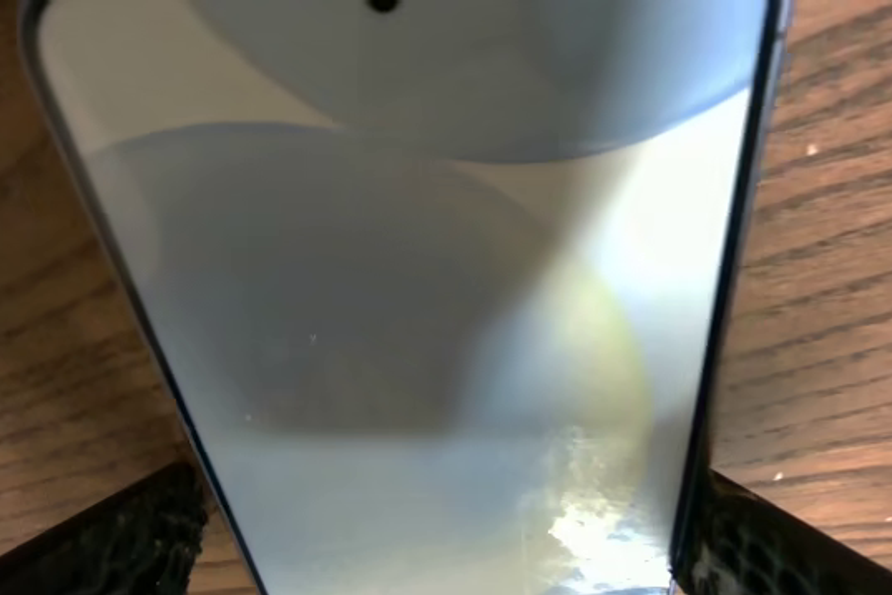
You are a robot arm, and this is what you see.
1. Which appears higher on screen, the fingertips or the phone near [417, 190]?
The phone near [417, 190].
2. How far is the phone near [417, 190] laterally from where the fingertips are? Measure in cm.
Left 0.2 centimetres.
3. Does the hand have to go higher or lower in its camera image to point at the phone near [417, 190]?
Up.
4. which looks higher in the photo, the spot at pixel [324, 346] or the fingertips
The spot at pixel [324, 346].
